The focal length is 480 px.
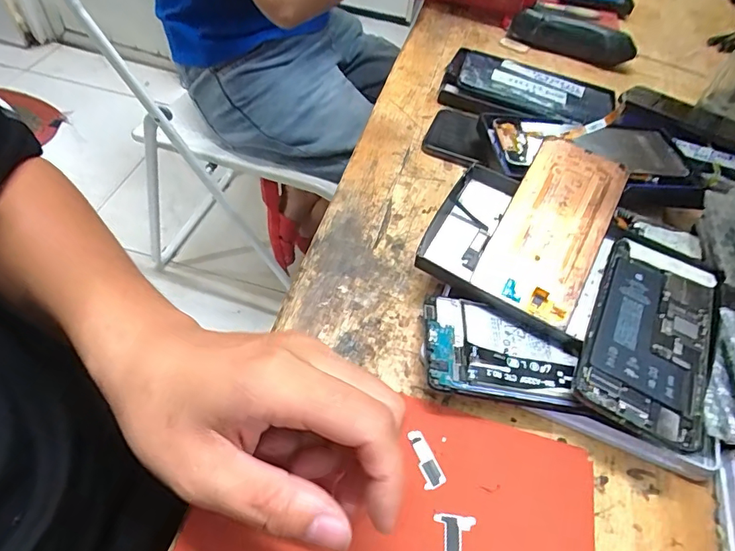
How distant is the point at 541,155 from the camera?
14.57 inches

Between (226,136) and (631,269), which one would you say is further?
(226,136)

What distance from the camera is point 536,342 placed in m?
0.31

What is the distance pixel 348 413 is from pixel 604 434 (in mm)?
183

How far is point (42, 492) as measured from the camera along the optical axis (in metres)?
0.30

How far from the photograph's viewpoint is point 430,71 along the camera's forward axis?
0.52m

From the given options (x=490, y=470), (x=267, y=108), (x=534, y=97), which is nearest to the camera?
(x=490, y=470)

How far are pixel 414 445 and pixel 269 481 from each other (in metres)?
0.10

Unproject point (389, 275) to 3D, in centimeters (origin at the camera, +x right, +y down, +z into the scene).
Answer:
(1.6, 0.0, 35.3)

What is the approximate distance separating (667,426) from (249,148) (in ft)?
2.45

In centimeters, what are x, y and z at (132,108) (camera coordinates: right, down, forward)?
(-78.6, -55.6, 160.6)

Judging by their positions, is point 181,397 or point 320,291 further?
point 320,291

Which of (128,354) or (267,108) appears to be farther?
(267,108)

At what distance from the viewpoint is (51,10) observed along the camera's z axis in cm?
150.8

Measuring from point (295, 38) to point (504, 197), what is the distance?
559 millimetres

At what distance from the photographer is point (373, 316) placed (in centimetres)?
33.0

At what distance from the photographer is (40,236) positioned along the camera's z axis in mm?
293

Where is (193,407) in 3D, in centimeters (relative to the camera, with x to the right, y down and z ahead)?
(-7.1, 5.4, 19.5)

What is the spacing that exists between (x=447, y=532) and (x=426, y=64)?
19.07 inches

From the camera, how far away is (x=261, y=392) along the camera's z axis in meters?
0.19

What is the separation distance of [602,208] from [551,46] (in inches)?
11.64

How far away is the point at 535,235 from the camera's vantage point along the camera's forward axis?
337 millimetres

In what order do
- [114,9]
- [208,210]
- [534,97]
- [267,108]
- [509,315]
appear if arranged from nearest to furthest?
1. [509,315]
2. [534,97]
3. [267,108]
4. [208,210]
5. [114,9]
